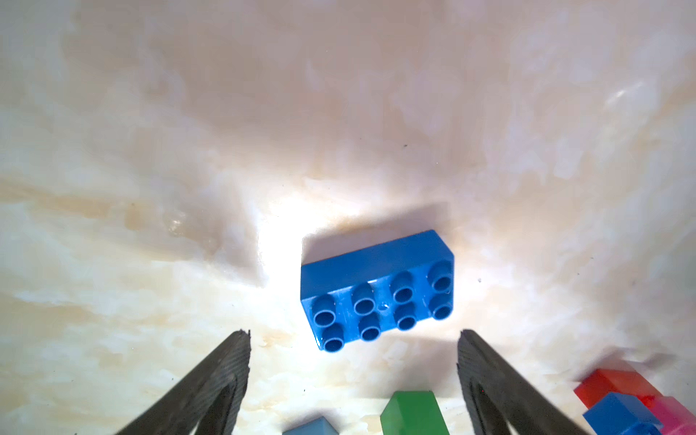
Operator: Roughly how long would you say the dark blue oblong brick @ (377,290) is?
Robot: 6.2 cm.
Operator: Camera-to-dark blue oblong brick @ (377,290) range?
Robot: 9.9 cm.
